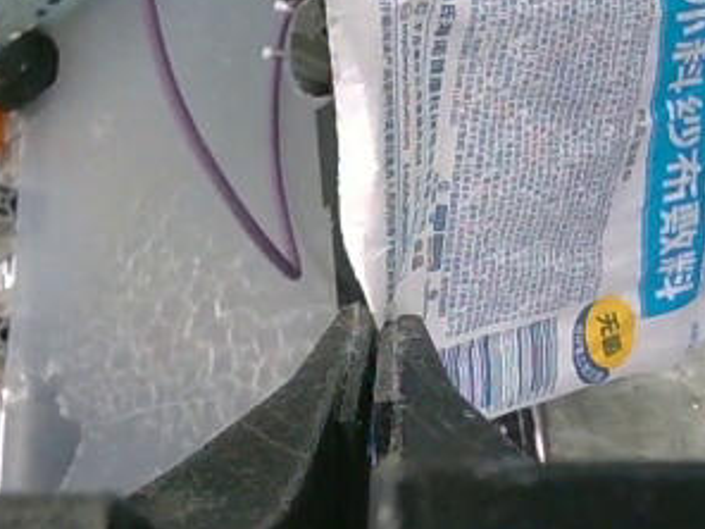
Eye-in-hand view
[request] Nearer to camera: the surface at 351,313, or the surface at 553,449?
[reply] surface at 351,313
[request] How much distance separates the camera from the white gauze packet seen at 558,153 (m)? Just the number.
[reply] 0.149
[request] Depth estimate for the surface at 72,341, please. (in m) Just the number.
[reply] 0.718
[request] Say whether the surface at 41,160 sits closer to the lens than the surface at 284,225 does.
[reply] No
